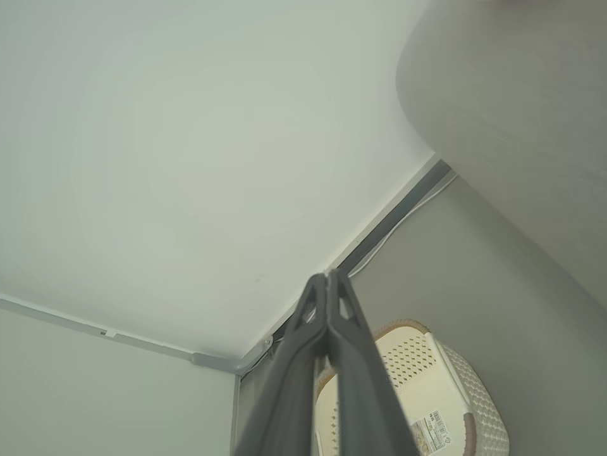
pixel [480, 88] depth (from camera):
11.0 in
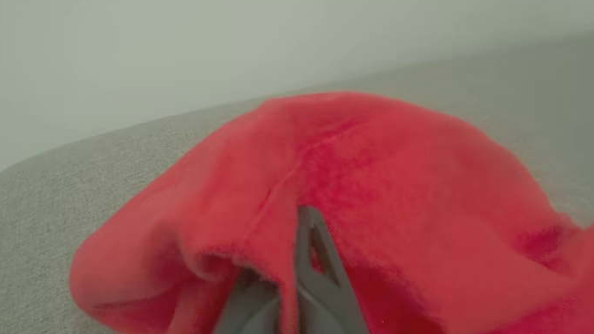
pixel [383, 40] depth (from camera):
23.5 in
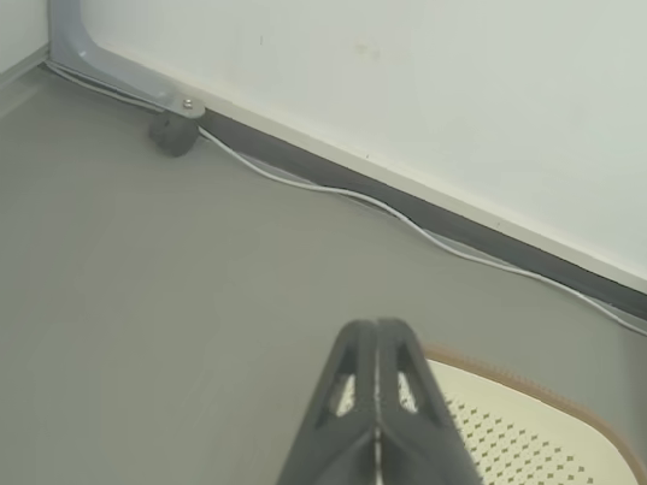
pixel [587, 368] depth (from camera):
30.7 in
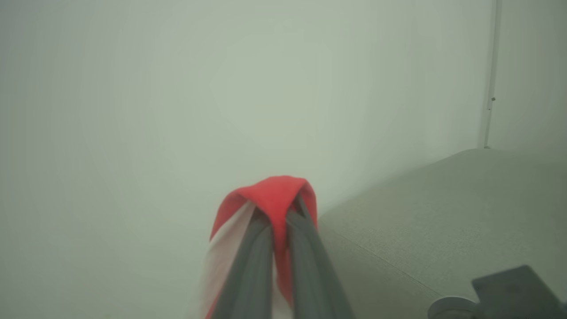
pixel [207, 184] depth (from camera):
24.4 in
